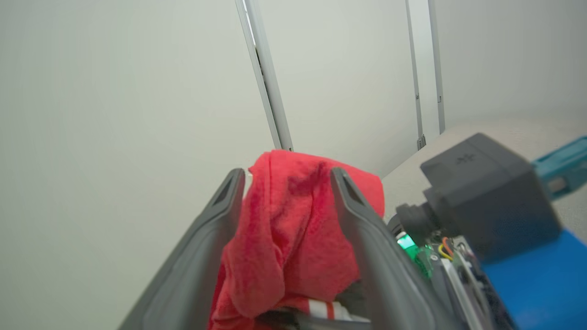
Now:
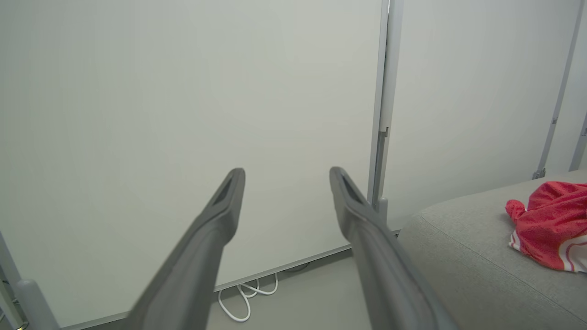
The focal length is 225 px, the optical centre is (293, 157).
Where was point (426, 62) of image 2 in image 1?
[310, 79]
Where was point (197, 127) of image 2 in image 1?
[78, 211]
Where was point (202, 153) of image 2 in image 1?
[93, 239]
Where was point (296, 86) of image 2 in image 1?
[187, 133]
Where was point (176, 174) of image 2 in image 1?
[68, 273]
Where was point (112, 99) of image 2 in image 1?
out of view
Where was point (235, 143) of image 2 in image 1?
[132, 214]
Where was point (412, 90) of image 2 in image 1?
[304, 106]
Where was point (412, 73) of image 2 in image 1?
[300, 91]
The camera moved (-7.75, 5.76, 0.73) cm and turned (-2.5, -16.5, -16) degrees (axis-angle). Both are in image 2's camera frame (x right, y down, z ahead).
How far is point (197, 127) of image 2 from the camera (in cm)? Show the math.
In image 1: (78, 211)
Lens distortion: too large to triangulate
Depth ≈ 54.5 cm
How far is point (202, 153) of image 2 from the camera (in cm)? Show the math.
In image 1: (93, 239)
Lens distortion: too large to triangulate
Depth ≈ 56.5 cm
